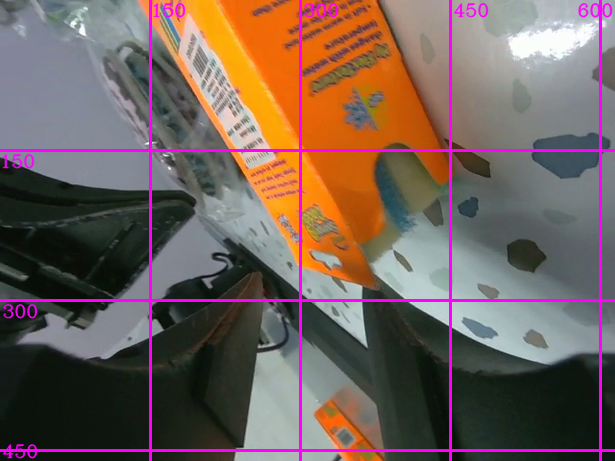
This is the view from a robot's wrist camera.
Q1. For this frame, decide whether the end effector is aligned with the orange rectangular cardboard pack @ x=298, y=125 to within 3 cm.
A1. Nope

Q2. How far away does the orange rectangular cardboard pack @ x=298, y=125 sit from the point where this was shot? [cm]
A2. About 10.4 cm

